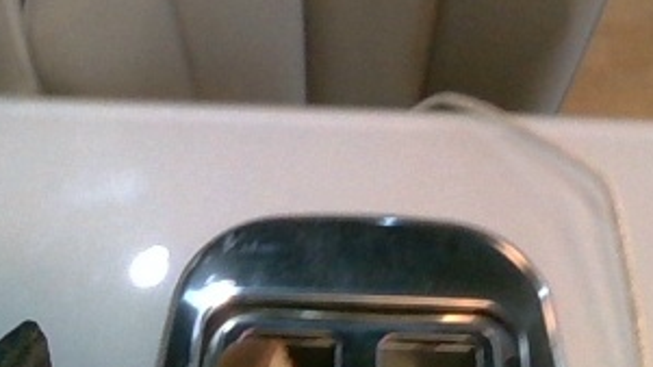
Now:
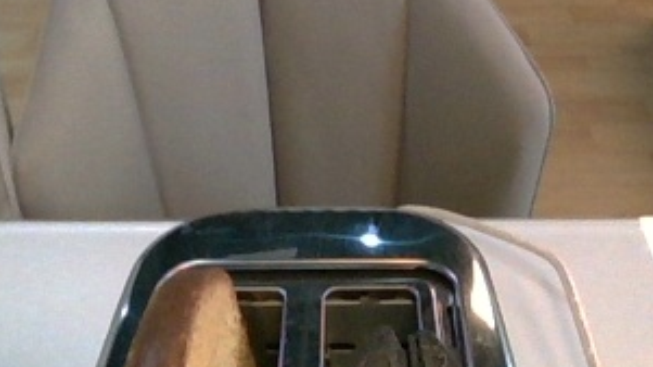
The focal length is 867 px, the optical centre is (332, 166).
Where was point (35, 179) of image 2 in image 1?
[52, 46]
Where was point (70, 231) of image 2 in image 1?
[92, 111]
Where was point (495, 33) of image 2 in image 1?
out of view
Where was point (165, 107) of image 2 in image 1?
out of view
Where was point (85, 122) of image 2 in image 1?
out of view
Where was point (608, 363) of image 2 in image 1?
[647, 298]
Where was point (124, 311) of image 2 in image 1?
[169, 355]
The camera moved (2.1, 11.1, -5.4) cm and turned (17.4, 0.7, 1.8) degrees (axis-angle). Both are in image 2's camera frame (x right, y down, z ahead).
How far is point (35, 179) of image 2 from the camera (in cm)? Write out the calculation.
In image 1: (52, 46)
Lens distortion: small
Corrected for the turn = (52, 46) rotated by (-17.4, -0.7, -1.8) degrees = (39, 321)
Disparity in y = 321 − 179 = 142 px
Pixels from centre = 321 − 166 = 155 px
Depth = (focal length × move down − pixels from centre × move ahead) ÷ disparity = (867 × 11.1 − 155 × (-5.4)) ÷ 142 = (9623.7 − (-837)) ÷ 142 = 10460.7 ÷ 142 = 73.7 cm
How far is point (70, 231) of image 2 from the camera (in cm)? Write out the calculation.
In image 1: (92, 111)
Lens distortion: small
Corrected for the turn = (92, 111) rotated by (-17.4, -0.7, -1.8) degrees = (76, 387)
Disparity in y = 387 − 231 = 156 px
Pixels from centre = 387 − 166 = 221 px
Depth = (focal length × move down − pixels from centre × move ahead) ÷ disparity = (867 × 11.1 − 221 × (-5.4)) ÷ 156 = (9623.7 − (-1193.4)) ÷ 156 = 10817.1 ÷ 156 = 69.3 cm
